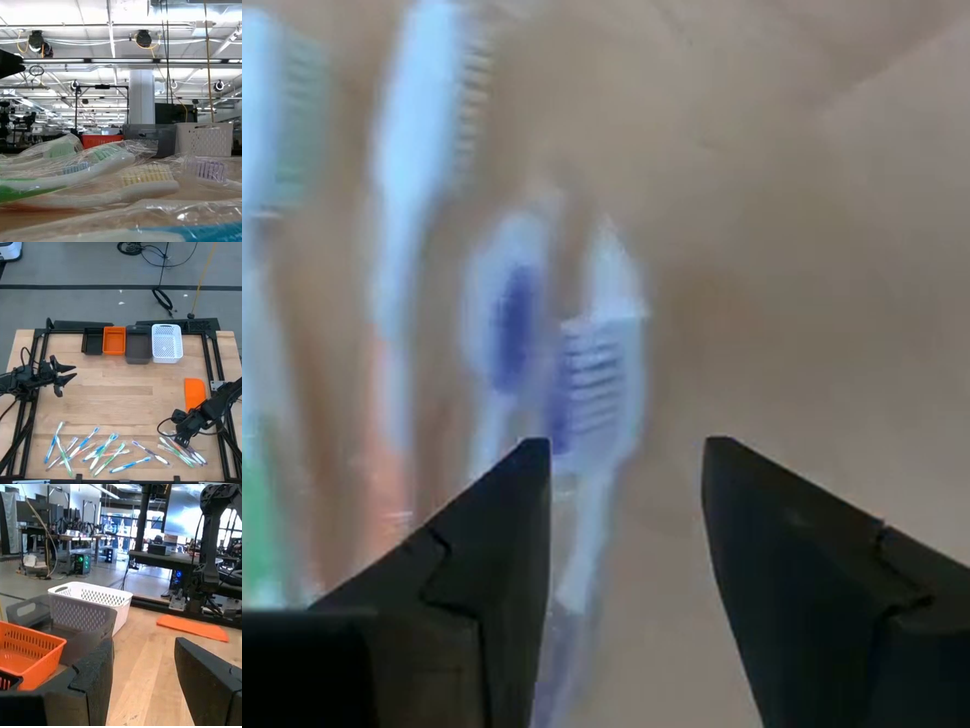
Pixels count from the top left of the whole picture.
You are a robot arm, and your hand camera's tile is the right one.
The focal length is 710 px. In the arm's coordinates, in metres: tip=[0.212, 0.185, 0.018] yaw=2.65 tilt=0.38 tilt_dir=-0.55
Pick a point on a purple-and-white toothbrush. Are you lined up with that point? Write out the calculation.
Purple-and-white toothbrush: at (601, 397)
Where the gripper would land: (660, 406)
Gap right in the image ~ -0.012 m
Gap up in the image ~ 0.001 m
Image right, in the arm's axes = (cos(yaw), sin(yaw)) = (cos(2.65), sin(2.65)) = (-0.882, 0.472)
Image up, in the arm's axes = (-sin(yaw), cos(yaw)) = (-0.472, -0.882)
Move = gap right * image right + gap up * image up = -0.012 * (-0.882, 0.472) + 0.001 * (-0.472, -0.882) = (0.010, -0.007) m
New position = tip + move = (0.212, 0.185) + (0.010, -0.007) = (0.222, 0.178) m
Length of the move = sqrt(0.010**2 + (-0.007)**2) = 0.012 m
Lined up (within 0.02 m)? 0.012 < 0.02, so yes
